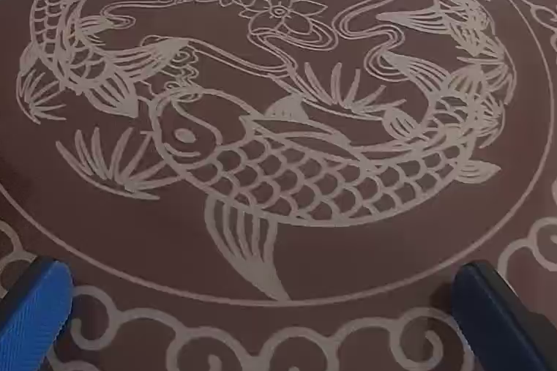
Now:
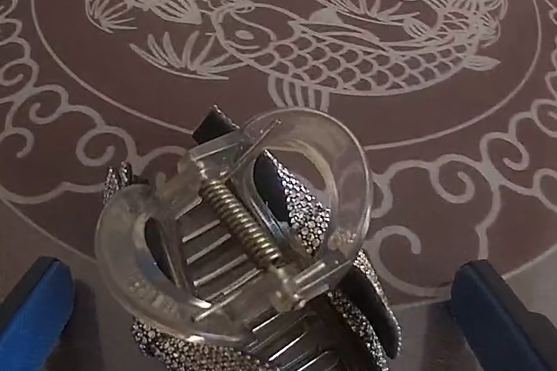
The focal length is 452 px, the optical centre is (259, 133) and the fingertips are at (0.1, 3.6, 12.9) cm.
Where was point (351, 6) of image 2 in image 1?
[321, 92]
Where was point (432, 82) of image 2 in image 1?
[411, 204]
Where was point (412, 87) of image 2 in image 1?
[384, 213]
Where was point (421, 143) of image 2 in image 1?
[386, 293]
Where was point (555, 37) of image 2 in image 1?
out of view
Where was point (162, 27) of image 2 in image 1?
[93, 120]
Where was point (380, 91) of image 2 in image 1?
[342, 221]
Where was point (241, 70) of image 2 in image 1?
[176, 187]
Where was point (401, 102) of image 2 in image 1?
[367, 235]
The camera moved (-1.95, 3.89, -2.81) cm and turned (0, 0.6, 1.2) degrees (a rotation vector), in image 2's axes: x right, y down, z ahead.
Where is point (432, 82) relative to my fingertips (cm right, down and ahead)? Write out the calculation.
Same point in image 1: (411, 204)
Lens distortion: small
Corrected for the turn = (411, 204) rotated by (0, -0.6, -1.2) degrees = (407, 201)
Disparity in y = 201 - 82 = 119 px
Pixels from centre = 201 - 133 = 68 px
Depth = (focal length * move down - pixels from centre * move ahead) / disparity = (452 * 3.89 - 68 * (-2.81)) / 119 = (1758.28 - (-191.08)) / 119 = 1949.36 / 119 = 16.4 cm
Right of the camera: about 6.7 cm
Down from the camera: about -2.0 cm
From the fingertips = (right, down, depth) - fingertips = (6.7, -2.0, 16.4) - (0.1, 3.6, 12.9) = (6.6, -5.6, 3.5) cm
Between the fingers? no
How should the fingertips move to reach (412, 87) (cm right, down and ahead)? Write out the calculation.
Same point in image 1: (384, 213)
Lens distortion: small
Corrected for the turn = (384, 213) rotated by (0, -0.6, -1.2) degrees = (381, 210)
Disparity in y = 210 - 87 = 123 px
Pixels from centre = 210 - 133 = 77 px
Depth = (focal length * move down - pixels from centre * move ahead) / disparity = (452 * 3.89 - 77 * (-2.81)) / 123 = (1758.28 - (-216.37)) / 123 = 1974.65 / 123 = 16.1 cm
Right of the camera: about 5.7 cm
Down from the camera: about -1.7 cm
From the fingertips = (right, down, depth) - fingertips = (5.7, -1.7, 16.1) - (0.1, 3.6, 12.9) = (5.6, -5.3, 3.2) cm
Between the fingers? no
